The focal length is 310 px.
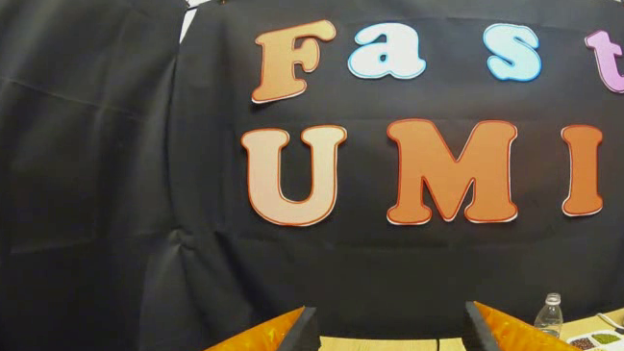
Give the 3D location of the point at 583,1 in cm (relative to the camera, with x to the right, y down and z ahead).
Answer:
(93.9, -75.7, 61.7)

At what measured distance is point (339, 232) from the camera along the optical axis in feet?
2.710

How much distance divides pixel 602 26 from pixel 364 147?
1016 millimetres

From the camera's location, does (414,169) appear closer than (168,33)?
Yes

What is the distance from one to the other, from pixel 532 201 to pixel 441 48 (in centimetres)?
58.2

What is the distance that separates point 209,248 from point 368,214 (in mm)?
556

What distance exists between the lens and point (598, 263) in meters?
0.560

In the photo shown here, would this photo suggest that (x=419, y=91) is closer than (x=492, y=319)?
No

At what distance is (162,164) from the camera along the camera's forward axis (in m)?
0.994

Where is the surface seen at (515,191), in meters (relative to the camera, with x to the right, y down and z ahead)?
(0.526, 0.052, 0.674)

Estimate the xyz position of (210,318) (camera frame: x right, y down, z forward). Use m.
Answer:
(-0.392, 0.564, 0.951)

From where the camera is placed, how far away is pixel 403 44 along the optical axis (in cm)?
84.8

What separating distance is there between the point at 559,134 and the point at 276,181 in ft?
2.735

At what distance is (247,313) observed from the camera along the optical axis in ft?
3.098

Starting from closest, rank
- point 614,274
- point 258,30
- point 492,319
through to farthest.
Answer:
point 492,319
point 614,274
point 258,30

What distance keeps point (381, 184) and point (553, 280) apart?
1.930ft

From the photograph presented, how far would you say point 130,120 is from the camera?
0.855 m

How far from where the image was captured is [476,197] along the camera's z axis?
2.342 ft

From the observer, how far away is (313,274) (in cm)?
83.9

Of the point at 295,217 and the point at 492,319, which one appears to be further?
the point at 295,217

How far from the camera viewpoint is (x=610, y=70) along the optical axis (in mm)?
588

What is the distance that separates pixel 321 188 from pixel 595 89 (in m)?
0.922

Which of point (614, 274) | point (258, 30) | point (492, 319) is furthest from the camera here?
point (258, 30)
